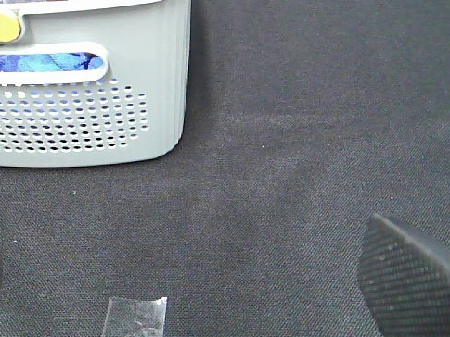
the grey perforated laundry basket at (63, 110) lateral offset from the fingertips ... Left 0.092 m.
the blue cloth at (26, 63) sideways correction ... Left 0.132 m.
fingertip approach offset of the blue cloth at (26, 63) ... 0.297 m.
